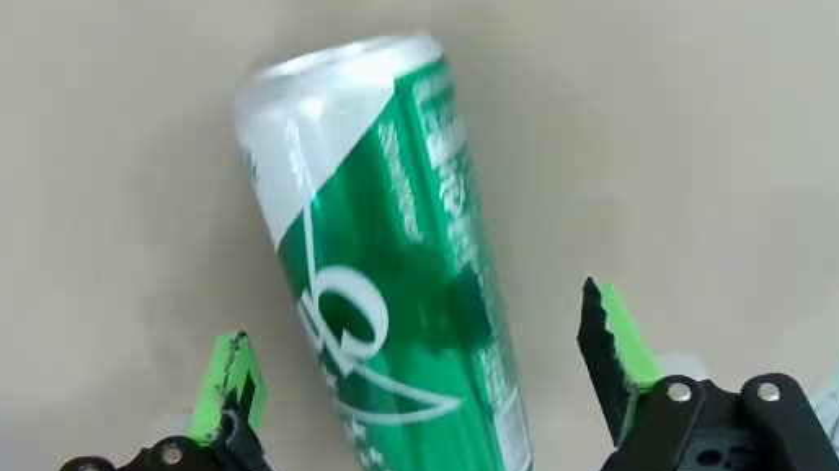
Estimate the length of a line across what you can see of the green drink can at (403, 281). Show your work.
Physical size ≈ 4.7 cm
Edge pixels: (297, 306), (491, 261)
Size in pixels = sqrt((491 - 297)^2 + (306 - 261)^2) = 199 px
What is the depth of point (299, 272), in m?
0.13
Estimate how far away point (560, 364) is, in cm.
19.9
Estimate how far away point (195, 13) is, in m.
0.15
